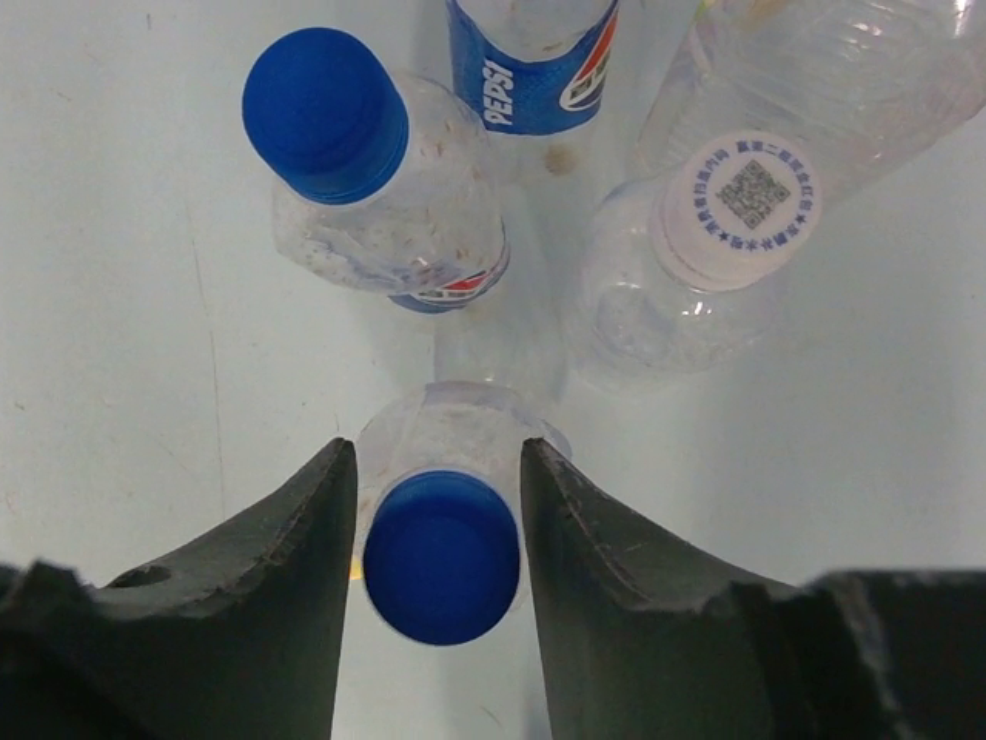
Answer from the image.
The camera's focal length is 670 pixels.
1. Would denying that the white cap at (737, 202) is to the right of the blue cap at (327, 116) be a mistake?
Yes
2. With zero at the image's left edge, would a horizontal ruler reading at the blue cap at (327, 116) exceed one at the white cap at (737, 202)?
No
